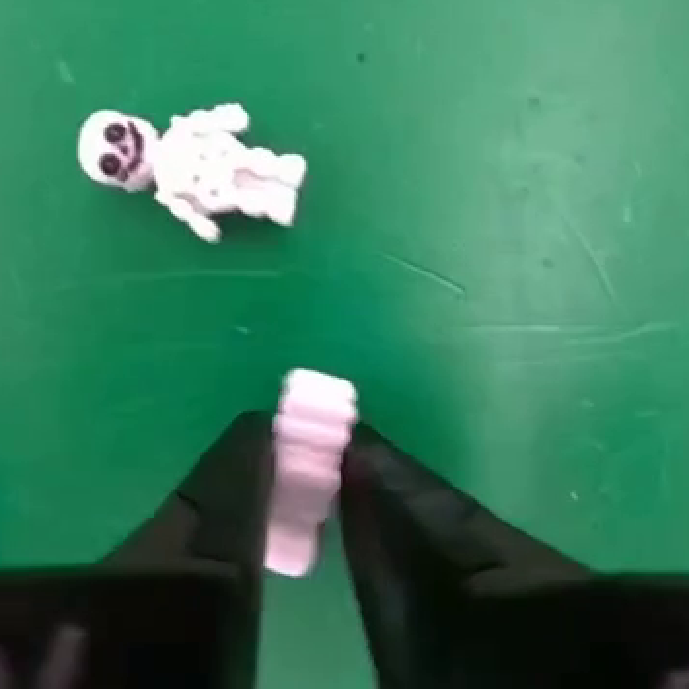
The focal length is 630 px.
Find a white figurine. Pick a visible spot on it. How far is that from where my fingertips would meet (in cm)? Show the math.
Where the fingertips would meet: pixel (313, 447), depth ≈ 10.9 cm
White figurine: pixel (310, 446), depth ≈ 9.7 cm
Ahead = object depth - fingertip depth = 9.7 - 10.9 = -1.2 cm
Right of the fingertips ≈ -0.2 cm
Down from the fingertips ≈ -0.2 cm
Total distance = √(ahead² + right² + down²) = √((-1.2)² + (-0.2)² + (-0.2)²) = 1.2 cm
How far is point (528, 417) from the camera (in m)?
0.112
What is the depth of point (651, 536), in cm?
11.4
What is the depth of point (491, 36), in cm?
10.3
